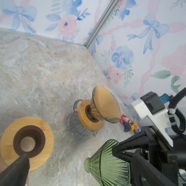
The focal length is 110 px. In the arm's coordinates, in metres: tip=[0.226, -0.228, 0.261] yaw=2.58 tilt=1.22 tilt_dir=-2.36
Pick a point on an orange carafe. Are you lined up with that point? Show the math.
Orange carafe: at (27, 140)
Spot straight below the gripper: (25, 181)
Offset right in the picture ~ -0.030 m
Offset up in the picture ~ 0.063 m
Picture right, in the arm's axes = (cos(yaw), sin(yaw)) = (cos(2.58), sin(2.58)) = (-0.846, 0.533)
Picture up, in the arm's axes = (-sin(yaw), cos(yaw)) = (-0.533, -0.846)
Move = offset right * picture right + offset up * picture up = -0.030 * (-0.846, 0.533) + 0.063 * (-0.533, -0.846) = (-0.008, -0.069) m
New position = tip + move = (0.226, -0.228) + (-0.008, -0.069) = (0.218, -0.297) m
Length of the move = sqrt((-0.008)**2 + (-0.069)**2) = 0.069 m
Lined up (within 0.02 m)? 0.069 >= 0.02, so no
